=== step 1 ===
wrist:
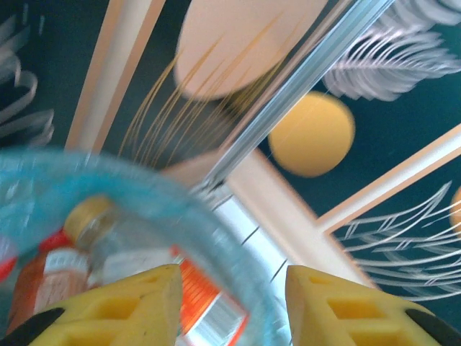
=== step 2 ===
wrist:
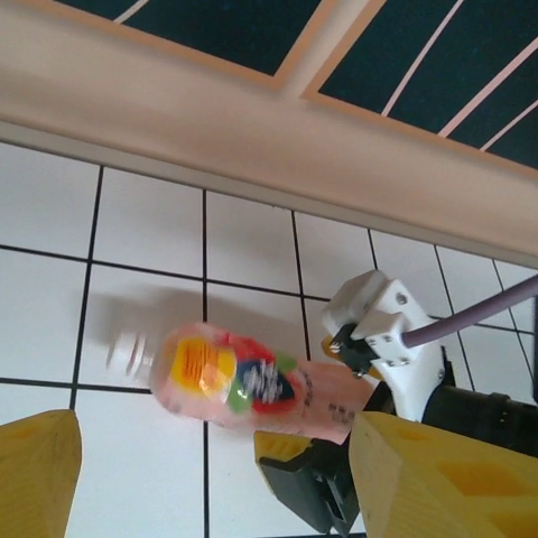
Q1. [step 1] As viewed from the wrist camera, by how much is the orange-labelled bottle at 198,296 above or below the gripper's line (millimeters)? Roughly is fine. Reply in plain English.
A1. The TCP, moving up or down in the tool frame to center on the orange-labelled bottle at 198,296, needs to go 86 millimetres down.

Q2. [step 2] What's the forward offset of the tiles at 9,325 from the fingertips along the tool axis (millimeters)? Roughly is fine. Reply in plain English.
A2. Along the gripper's pointing direction, the tiles at 9,325 lies ahead of the fingertips by 195 millimetres.

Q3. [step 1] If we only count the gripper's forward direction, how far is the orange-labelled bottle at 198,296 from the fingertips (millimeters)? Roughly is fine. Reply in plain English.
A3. The approach-axis offset between the TCP and the orange-labelled bottle at 198,296 is 66 millimetres.

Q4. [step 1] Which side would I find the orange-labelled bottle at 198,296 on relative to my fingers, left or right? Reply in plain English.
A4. The side of the gripper that the orange-labelled bottle at 198,296 is on is the left.

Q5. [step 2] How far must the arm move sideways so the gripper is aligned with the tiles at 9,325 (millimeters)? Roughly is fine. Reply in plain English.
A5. Measured sideways from the fingers, the position of the tiles at 9,325 is 145 millimetres to the left.

